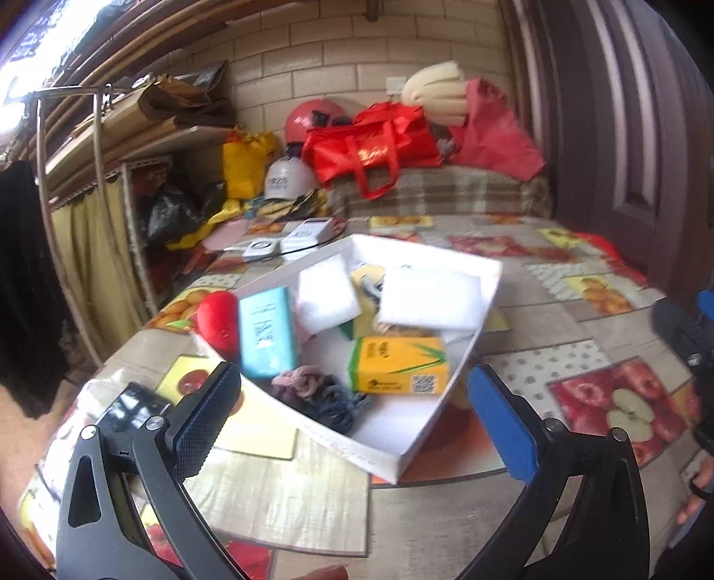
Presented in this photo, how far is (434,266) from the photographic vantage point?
381 mm

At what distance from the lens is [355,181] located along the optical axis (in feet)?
2.556

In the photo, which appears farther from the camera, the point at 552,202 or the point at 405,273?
the point at 552,202

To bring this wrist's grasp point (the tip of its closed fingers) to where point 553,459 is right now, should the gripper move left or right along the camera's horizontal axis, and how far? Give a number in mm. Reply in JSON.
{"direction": "right", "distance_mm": 54}

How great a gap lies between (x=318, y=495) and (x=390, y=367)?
0.102 metres

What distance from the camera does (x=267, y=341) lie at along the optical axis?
21.0 cm

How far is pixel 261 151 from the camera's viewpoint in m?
0.870

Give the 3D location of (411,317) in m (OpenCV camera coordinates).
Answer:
(0.049, 0.022, 0.227)

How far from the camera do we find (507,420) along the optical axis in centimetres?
7.1

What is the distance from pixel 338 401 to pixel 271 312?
8.8cm

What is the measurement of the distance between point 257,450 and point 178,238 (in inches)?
42.42

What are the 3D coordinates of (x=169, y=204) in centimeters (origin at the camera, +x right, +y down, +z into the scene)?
(-68.3, -32.5, 82.2)

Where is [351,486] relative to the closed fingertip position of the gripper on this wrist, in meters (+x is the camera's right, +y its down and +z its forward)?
(-0.001, 0.089, 0.012)

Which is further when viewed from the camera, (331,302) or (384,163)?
(384,163)

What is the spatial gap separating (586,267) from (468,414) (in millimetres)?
420

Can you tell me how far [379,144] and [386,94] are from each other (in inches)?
17.20

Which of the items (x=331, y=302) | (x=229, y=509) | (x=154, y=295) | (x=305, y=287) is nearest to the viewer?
(x=229, y=509)

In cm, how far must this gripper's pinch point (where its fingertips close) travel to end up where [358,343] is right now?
9.1

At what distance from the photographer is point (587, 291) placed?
31.2 cm

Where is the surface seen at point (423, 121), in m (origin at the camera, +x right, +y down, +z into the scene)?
(0.219, -0.527, 0.713)

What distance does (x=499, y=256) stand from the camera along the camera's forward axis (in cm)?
44.2

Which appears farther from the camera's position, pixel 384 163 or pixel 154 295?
pixel 154 295

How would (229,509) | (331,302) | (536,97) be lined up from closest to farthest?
(229,509) < (331,302) < (536,97)

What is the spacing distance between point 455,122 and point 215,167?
1013mm

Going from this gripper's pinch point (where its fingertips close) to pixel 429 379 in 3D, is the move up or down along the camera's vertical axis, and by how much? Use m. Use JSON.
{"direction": "down", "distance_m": 0.027}

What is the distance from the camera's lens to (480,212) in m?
0.764

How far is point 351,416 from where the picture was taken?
0.183 meters
